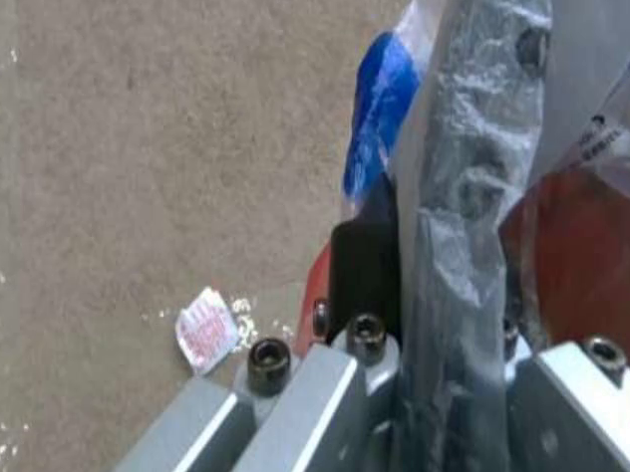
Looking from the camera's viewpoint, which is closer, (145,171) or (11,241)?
(11,241)

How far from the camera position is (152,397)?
42.0 centimetres

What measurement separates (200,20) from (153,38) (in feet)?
0.19

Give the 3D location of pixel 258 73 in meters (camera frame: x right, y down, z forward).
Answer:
(-0.063, -0.142, 0.568)

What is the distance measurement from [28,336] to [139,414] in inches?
3.83

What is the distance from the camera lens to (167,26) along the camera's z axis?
54.5 centimetres

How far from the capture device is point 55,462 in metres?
0.39

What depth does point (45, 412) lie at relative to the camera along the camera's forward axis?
0.39 metres

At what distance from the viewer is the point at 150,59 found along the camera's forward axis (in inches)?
20.62

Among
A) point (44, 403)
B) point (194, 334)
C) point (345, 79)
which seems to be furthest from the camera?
point (345, 79)

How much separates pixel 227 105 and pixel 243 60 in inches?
2.16

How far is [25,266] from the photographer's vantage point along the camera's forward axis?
16.56 inches

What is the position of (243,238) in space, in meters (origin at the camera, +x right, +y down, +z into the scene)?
(-0.069, 0.002, 0.495)

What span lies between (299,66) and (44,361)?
35.6 centimetres

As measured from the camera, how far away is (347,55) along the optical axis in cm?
62.9

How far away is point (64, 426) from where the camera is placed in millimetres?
393

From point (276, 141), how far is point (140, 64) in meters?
0.15

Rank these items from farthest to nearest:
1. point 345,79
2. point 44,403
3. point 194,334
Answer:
1. point 345,79
2. point 194,334
3. point 44,403

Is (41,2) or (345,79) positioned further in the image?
(345,79)

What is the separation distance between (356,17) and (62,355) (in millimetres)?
465

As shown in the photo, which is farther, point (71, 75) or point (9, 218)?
point (71, 75)

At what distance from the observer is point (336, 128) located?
58.1cm

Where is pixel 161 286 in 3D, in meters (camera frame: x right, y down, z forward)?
(-0.136, 0.034, 0.453)
